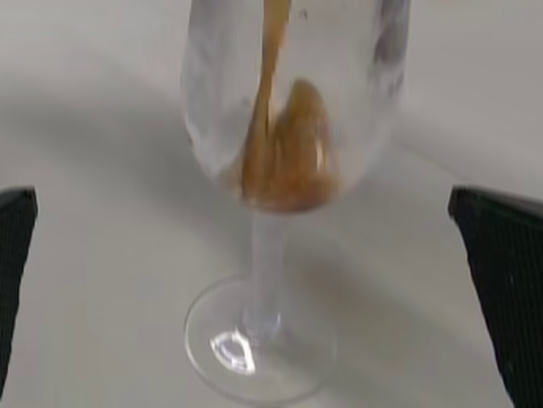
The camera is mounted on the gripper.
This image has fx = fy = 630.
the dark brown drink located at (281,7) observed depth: 17.2 cm
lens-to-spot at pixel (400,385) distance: 28.2 cm
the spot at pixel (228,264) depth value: 32.6 cm
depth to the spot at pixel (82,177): 36.9 cm
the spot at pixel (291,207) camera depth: 22.8 cm
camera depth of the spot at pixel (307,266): 32.9 cm
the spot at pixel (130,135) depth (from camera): 40.5 cm
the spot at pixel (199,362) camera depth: 28.0 cm
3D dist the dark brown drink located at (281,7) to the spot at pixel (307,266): 18.0 cm
